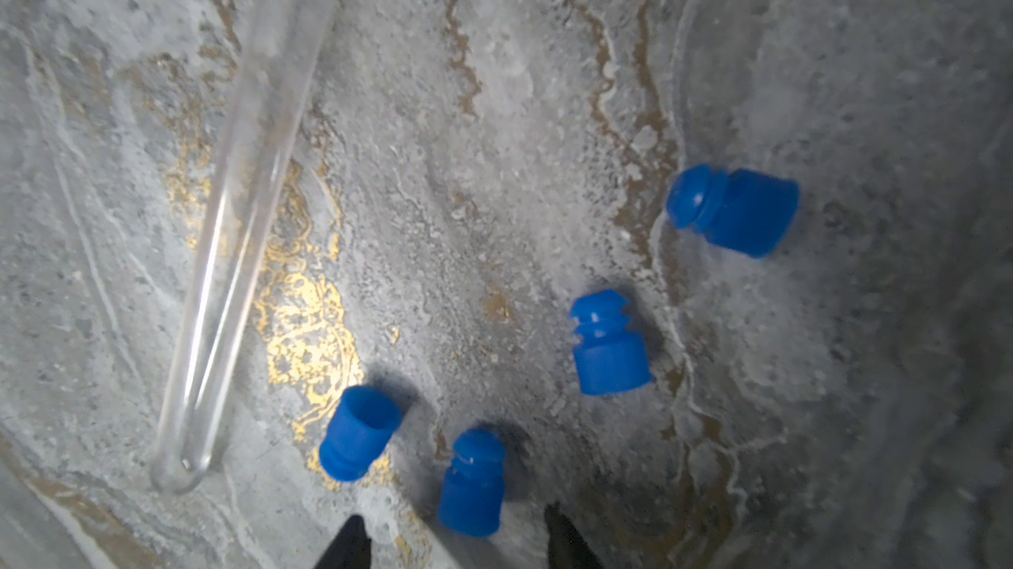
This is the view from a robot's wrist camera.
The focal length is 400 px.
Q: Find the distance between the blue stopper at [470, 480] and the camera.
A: 3.9 inches from the camera.
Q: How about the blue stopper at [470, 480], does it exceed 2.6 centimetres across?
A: No.
